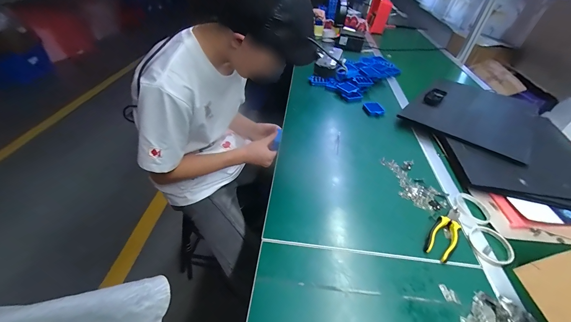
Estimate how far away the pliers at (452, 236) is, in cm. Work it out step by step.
Opposite edges: (454, 207), (427, 253)
Actual size parallel to the image plane ≈ 11.7 cm
Apparent size = √((454 − 427)² + (253 − 207)²) = 53 px
Focal length ≈ 250 px
Distance from the camera = focal length × actual size ÷ apparent size = 250 × 11.7 ÷ 53 = 55.2 cm
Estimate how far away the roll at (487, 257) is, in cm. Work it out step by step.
Opposite edges: (470, 230), (511, 263)
Actual size parallel to the image plane ≈ 11.0 cm
Apparent size = √((511 − 470)² + (263 − 230)²) = 53 px
Distance from the camera = focal length × actual size ÷ apparent size = 250 × 11.0 ÷ 53 = 51.9 cm
